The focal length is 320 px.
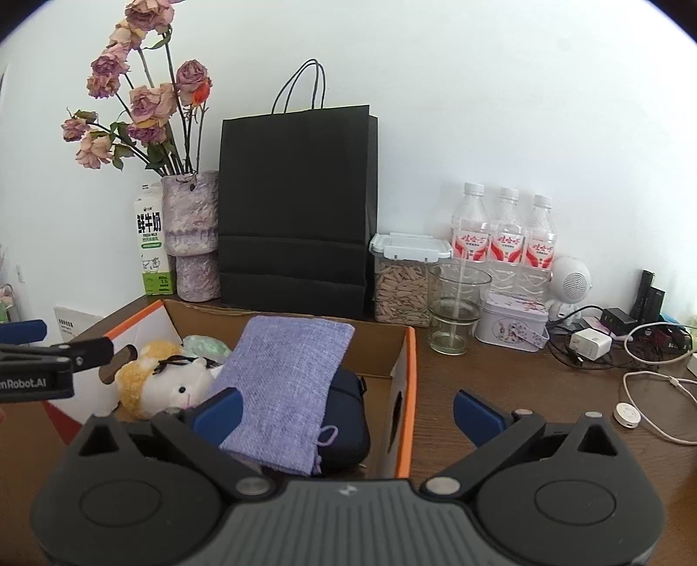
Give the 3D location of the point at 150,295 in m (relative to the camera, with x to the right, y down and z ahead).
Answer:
(-0.424, -0.040, 0.602)

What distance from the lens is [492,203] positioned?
474mm

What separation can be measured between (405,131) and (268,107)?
259 mm

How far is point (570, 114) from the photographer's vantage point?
39.2 centimetres

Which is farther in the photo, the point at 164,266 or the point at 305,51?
the point at 164,266

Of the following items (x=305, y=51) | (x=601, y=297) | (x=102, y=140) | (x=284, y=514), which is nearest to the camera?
(x=284, y=514)

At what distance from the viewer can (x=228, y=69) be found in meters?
0.48

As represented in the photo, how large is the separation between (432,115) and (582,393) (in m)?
0.49

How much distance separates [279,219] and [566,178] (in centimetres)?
50.5

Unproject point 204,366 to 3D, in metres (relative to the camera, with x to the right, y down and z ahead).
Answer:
(-0.137, 0.049, 0.283)

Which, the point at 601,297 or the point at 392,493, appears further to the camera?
the point at 601,297

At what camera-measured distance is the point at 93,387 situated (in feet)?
0.85

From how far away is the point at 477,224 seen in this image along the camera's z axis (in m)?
0.47

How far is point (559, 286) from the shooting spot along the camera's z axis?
0.47 metres

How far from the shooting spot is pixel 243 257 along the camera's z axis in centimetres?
51.4

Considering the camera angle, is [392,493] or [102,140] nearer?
[392,493]

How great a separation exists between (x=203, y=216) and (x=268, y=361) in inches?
15.45

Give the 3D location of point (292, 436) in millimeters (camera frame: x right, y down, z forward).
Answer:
(-35, 76, 191)

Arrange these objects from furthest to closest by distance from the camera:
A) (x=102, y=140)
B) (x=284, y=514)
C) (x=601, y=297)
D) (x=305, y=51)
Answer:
1. (x=601, y=297)
2. (x=305, y=51)
3. (x=102, y=140)
4. (x=284, y=514)

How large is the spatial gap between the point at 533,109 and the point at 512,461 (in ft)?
1.94

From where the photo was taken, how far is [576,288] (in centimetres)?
45.2

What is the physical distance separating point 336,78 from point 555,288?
53.3 cm

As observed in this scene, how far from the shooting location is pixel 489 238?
0.48m
